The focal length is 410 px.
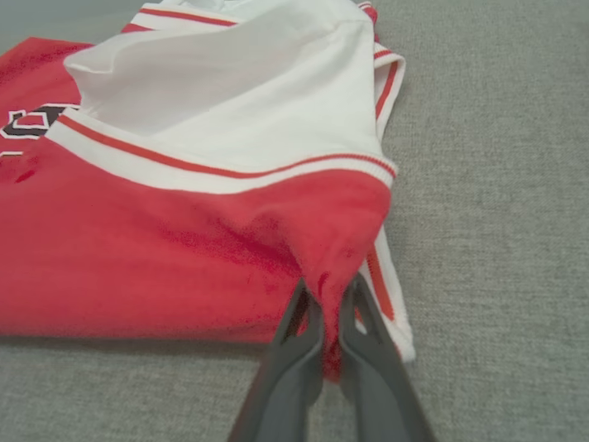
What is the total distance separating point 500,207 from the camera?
0.457 ft

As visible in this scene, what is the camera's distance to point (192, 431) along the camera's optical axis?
11.5 centimetres

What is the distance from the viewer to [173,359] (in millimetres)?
129

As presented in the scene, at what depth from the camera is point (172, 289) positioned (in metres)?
0.134

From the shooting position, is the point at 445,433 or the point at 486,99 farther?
the point at 486,99

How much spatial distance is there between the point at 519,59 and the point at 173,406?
8.31 inches

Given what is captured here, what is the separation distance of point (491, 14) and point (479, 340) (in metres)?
0.199

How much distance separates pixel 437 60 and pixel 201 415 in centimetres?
19.0

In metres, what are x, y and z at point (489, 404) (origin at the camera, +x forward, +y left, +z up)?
(0.102, -0.052, -0.049)

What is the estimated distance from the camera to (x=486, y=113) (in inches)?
6.75

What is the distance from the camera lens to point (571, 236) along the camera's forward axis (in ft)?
0.418

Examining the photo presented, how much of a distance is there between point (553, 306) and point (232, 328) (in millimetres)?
96

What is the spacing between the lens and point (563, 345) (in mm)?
107

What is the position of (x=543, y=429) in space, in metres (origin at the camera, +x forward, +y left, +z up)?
(0.096, -0.063, -0.053)

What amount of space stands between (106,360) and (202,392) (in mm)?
37

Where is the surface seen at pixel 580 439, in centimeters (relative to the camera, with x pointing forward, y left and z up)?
(9.3, -7.1, -5.4)

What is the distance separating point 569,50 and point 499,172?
0.097m

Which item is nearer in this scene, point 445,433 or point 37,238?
point 445,433

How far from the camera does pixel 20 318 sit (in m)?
0.144

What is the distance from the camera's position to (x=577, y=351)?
105 mm
